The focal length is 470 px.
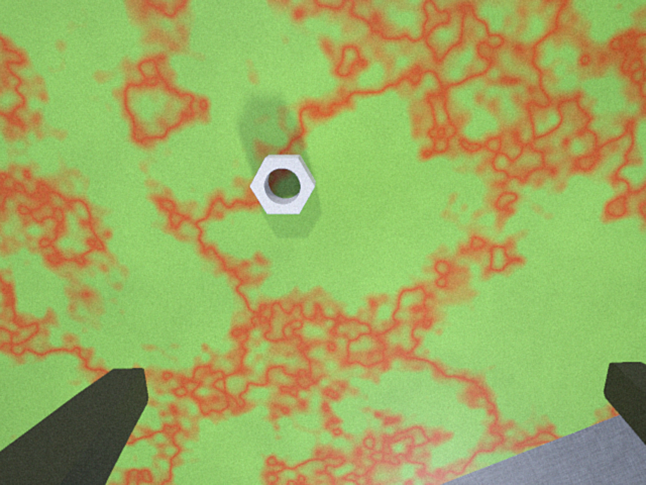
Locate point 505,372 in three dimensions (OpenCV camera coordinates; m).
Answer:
(0.074, 0.053, 0.192)

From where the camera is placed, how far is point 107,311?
18.9cm

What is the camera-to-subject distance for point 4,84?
6.47 inches

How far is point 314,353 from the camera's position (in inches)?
7.54

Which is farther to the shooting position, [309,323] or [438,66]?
[309,323]

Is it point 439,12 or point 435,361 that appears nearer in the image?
point 439,12

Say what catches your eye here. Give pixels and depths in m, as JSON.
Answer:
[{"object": "nut", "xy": [274, 200], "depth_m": 0.166}]

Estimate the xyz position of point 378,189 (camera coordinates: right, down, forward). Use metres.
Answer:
(0.020, -0.019, 0.172)

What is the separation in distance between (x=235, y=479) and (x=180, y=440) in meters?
0.031

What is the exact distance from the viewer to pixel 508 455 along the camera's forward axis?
0.667 ft

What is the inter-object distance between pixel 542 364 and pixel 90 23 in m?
0.209

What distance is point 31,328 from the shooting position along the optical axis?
0.629ft

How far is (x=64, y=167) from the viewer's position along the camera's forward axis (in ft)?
0.565

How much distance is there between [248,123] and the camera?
0.545 ft

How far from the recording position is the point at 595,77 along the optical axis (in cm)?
15.9

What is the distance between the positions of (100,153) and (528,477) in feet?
4.142
